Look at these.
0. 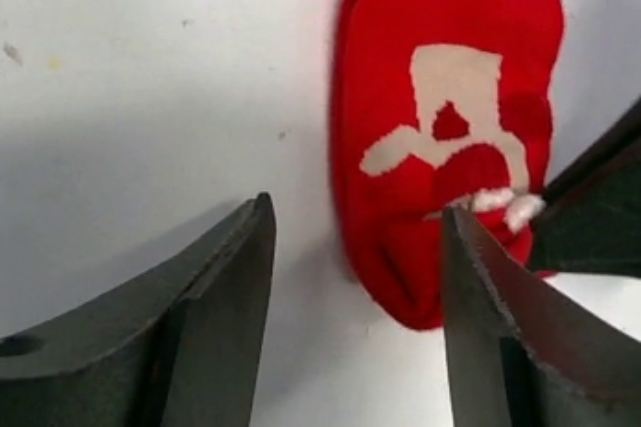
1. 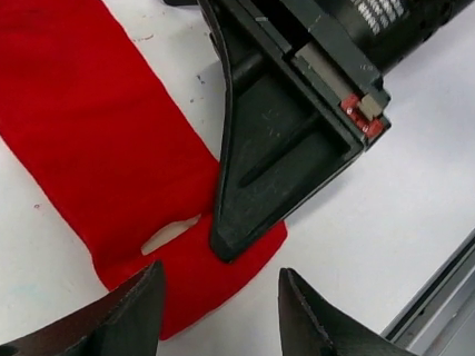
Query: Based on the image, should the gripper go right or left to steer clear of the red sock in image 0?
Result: left
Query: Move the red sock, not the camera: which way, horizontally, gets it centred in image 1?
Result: right
